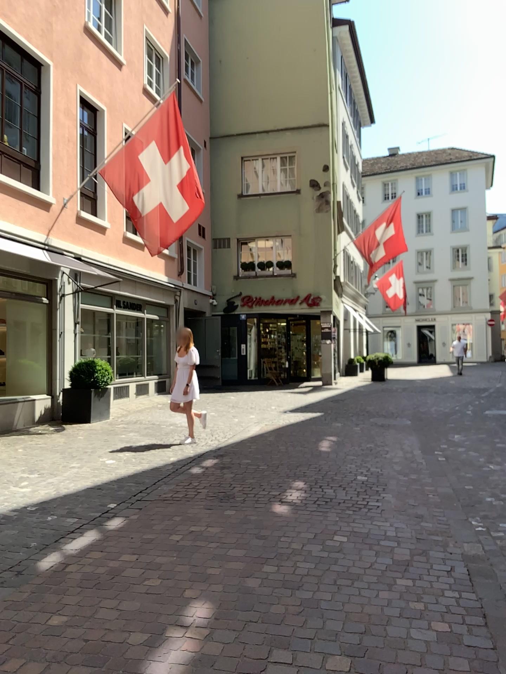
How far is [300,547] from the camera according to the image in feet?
12.5

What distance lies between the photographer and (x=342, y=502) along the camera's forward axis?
182 inches

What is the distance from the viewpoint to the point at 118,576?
339 cm

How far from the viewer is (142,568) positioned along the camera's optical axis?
351cm

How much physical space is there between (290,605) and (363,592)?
1.52ft

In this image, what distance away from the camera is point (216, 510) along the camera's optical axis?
4.60m

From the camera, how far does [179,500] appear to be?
4934 mm

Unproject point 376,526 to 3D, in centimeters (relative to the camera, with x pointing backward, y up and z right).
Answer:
(-414, -140, 90)

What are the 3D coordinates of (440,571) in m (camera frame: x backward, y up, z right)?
(-3.47, -1.45, 1.14)

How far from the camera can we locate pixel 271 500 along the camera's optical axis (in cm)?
477

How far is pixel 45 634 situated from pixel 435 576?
219cm

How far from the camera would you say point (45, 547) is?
394cm

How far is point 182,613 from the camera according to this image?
9.43 ft

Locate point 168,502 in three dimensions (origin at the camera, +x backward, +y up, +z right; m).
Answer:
(-4.88, -1.44, -0.73)
